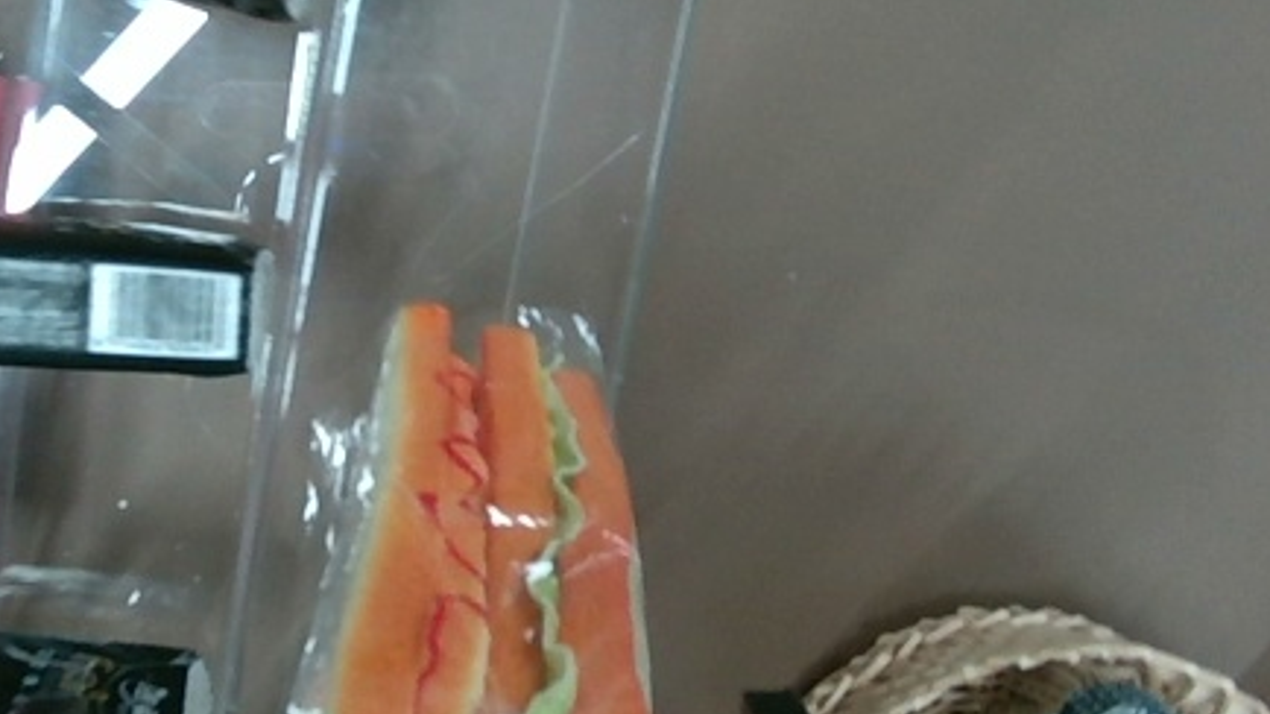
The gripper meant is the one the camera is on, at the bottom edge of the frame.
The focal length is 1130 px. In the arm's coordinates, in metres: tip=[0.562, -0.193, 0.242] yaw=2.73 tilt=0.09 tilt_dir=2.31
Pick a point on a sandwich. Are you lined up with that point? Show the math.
Sandwich: at (478, 624)
Spot straight below the gripper: (423, 664)
Error right in the picture ≈ 0.009 m
Error up in the picture ≈ 0.001 m
Picture right, in the arm's axes = (cos(yaw), sin(yaw)) = (cos(2.73), sin(2.73)) = (-0.916, 0.400)
Picture up, in the arm's axes = (-sin(yaw), cos(yaw)) = (-0.400, -0.916)
Move = error right × picture right + error up × picture up = 0.009 × (-0.916, 0.400) + 0.001 × (-0.400, -0.916) = (-0.009, 0.003) m
New position = tip + move = (0.562, -0.193) + (-0.009, 0.003) = (0.553, -0.190) m
Length of the move = √((-0.009)² + 0.003²) = 0.009 m
Lined up (within 0.02 m)? 0.009 < 0.02, so yes
